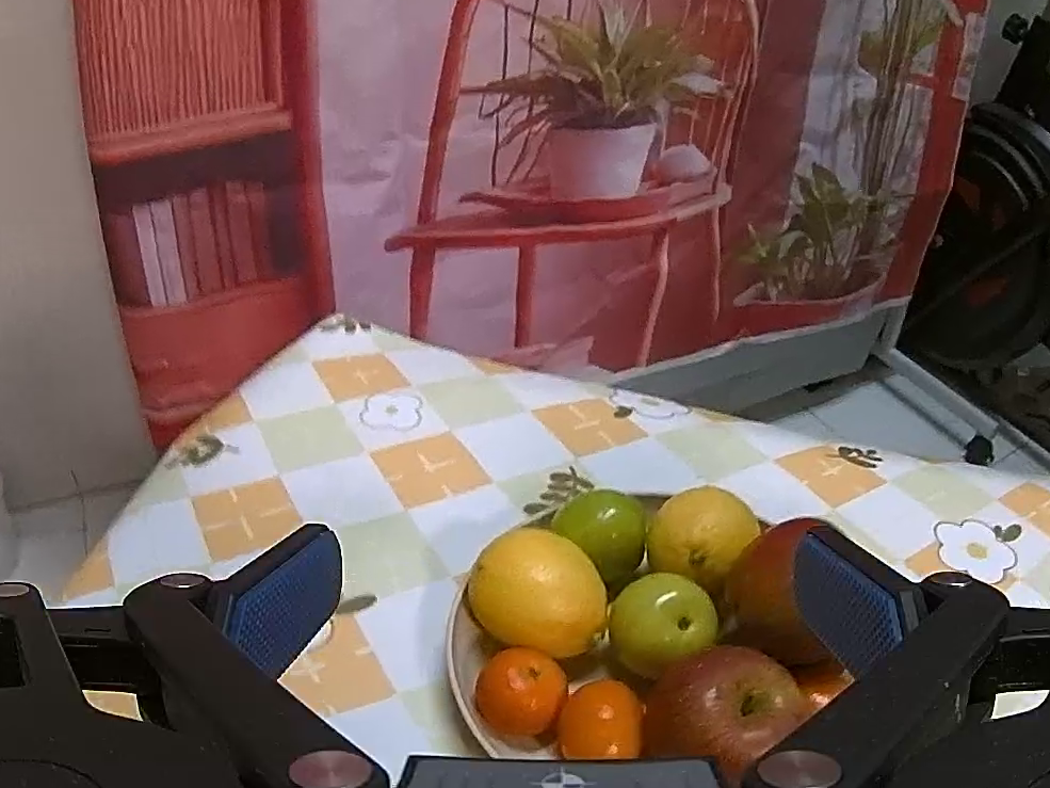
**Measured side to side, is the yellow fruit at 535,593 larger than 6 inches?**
nope

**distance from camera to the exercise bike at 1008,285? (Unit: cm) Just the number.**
127.1

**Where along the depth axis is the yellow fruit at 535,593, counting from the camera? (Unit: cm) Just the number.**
32.5

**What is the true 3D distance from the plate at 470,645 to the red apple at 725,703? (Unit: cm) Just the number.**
11.8

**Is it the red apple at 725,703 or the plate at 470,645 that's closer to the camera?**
red apple

